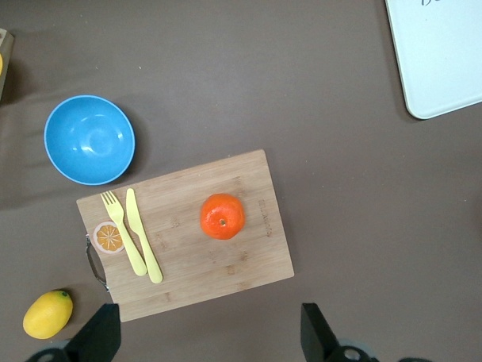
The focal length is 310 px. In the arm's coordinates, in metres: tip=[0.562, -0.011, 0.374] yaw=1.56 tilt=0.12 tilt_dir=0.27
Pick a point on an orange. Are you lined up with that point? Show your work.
Orange: pixel (222, 212)
Going straight down, the gripper lands at: (217, 187)
Gap right in the image ≈ 0.007 m
Gap up in the image ≈ -0.027 m
Image right, in the arm's axes = (cos(yaw), sin(yaw)) = (cos(1.56), sin(1.56)) = (0.011, 1.000)
Image up, in the arm's axes = (-sin(yaw), cos(yaw)) = (-1.000, 0.011)
Move = gap right × image right + gap up × image up = 0.007 × (0.011, 1.000) + (-0.027) × (-1.000, 0.011) = (0.027, 0.007) m
Goal = tip + move = (0.562, -0.011) + (0.027, 0.007) = (0.589, -0.004) m
Length of the move = √(0.027² + 0.007²) = 0.028 m
Lined up (within 0.02 m)? 0.028 ≥ 0.02, so no
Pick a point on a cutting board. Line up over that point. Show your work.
Cutting board: pixel (204, 267)
Going straight down, the gripper lands at: (217, 187)
Gap right in the image ≈ -0.026 m
Gap up in the image ≈ -0.143 m
Image right, in the arm's axes = (cos(yaw), sin(yaw)) = (cos(1.56), sin(1.56)) = (0.011, 1.000)
Image up, in the arm's axes = (-sin(yaw), cos(yaw)) = (-1.000, 0.011)
Move = gap right × image right + gap up × image up = -0.026 × (0.011, 1.000) + (-0.143) × (-1.000, 0.011) = (0.143, -0.028) m
Goal = tip + move = (0.562, -0.011) + (0.143, -0.028) = (0.705, -0.039) m
Length of the move = √(0.143² + (-0.028)²) = 0.146 m
Lined up already (within 0.02 m)? 0.146 ≥ 0.02, so no
